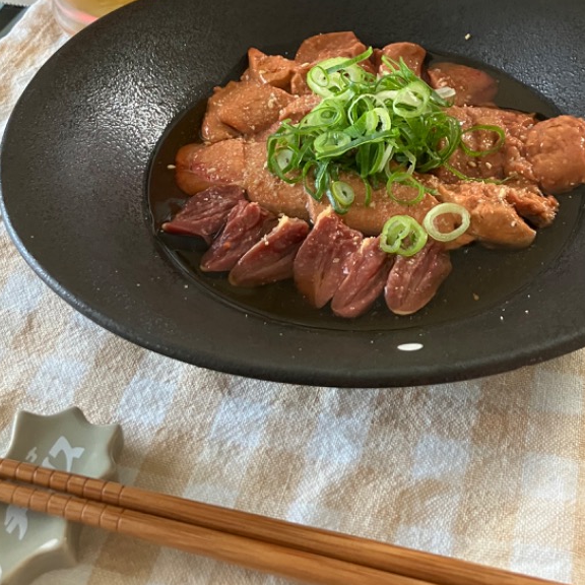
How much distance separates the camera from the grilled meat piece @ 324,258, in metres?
0.392 metres

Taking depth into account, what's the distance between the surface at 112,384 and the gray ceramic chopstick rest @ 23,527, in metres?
0.054 metres

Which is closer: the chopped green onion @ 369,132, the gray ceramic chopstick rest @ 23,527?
the gray ceramic chopstick rest

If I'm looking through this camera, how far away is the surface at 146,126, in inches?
17.7 inches

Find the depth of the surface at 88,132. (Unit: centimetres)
43.0 centimetres

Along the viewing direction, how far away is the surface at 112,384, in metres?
0.386 metres

